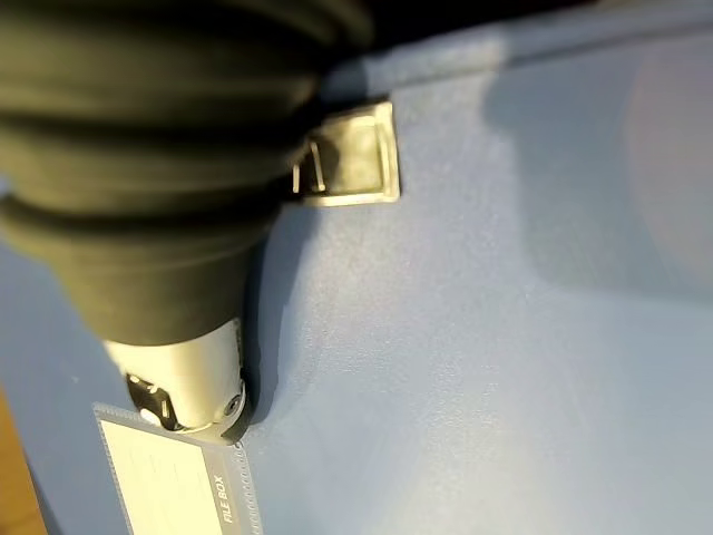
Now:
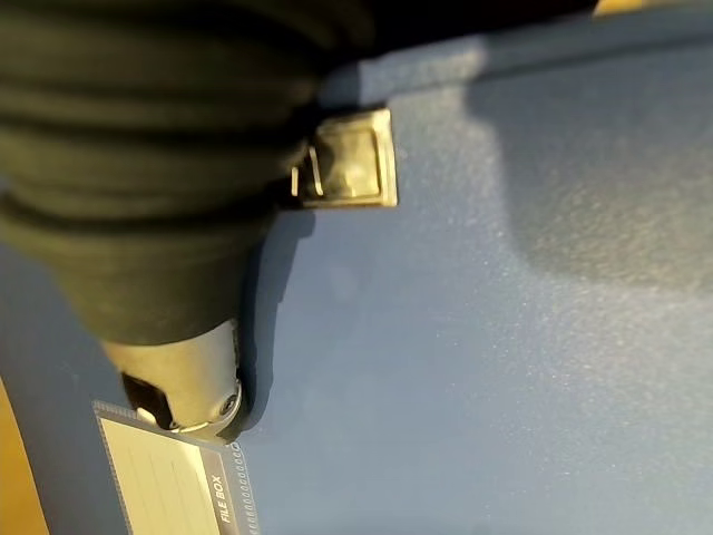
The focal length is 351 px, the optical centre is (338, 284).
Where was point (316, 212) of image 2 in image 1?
moved
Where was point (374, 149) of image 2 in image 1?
moved
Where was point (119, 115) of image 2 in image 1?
on the gripper
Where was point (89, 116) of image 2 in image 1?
on the gripper
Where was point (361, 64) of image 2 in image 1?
moved
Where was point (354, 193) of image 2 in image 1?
moved
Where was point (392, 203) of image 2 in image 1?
moved
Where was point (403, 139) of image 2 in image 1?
moved
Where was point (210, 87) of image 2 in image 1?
on the gripper
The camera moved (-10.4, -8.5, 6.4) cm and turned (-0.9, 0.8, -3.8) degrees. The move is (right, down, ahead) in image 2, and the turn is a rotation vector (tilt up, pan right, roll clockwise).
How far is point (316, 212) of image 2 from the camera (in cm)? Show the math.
Match in image 1: it moved, so can't triangulate
Depth by eye ~ 9.7 cm
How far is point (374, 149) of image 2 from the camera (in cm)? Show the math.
Match in image 1: it moved, so can't triangulate
Depth by eye ~ 8.3 cm
